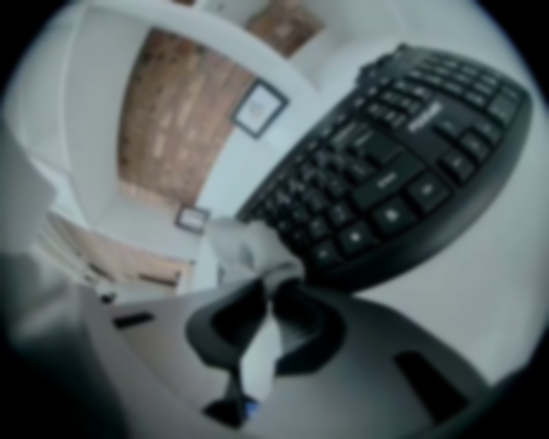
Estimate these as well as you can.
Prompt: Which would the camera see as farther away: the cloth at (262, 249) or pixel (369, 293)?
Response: The cloth at (262, 249).

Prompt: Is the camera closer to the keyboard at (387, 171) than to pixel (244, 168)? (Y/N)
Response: Y.

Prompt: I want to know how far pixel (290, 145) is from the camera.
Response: 205 millimetres.

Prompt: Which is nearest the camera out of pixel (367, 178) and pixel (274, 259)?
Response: Pixel (367, 178).

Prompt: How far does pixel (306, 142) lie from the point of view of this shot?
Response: 131 millimetres.

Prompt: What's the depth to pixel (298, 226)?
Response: 111 millimetres.

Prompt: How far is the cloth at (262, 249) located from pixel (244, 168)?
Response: 334 millimetres.

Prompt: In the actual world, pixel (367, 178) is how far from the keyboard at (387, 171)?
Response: 14 millimetres.

